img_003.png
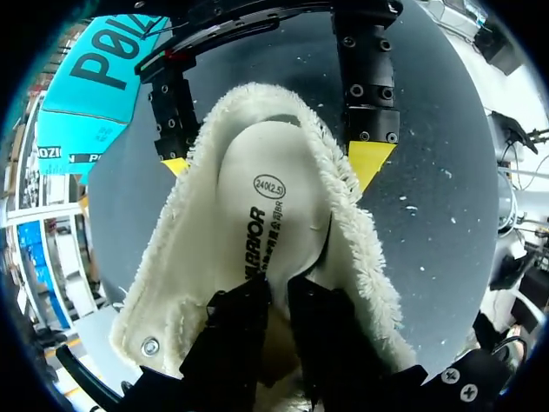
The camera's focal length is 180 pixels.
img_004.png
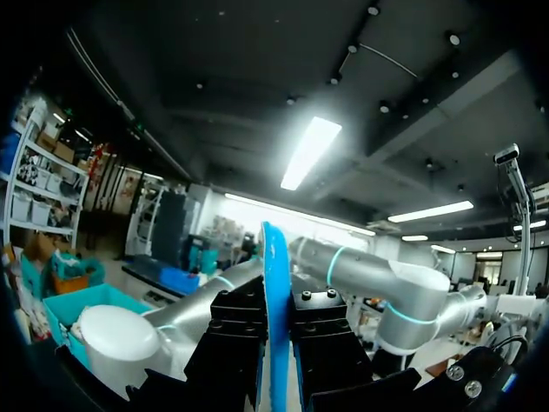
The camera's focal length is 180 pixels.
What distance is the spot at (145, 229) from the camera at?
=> 3.287 meters.
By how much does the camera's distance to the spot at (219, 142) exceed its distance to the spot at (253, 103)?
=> 1.022 meters.
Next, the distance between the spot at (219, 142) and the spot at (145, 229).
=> 2.482 meters.
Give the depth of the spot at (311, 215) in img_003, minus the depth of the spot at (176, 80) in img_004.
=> -1.901 meters.
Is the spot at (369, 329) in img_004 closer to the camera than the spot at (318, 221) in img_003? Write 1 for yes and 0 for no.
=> 0
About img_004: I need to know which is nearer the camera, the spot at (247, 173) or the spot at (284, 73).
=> The spot at (284, 73).
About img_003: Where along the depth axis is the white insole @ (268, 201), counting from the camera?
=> 0.098 meters.
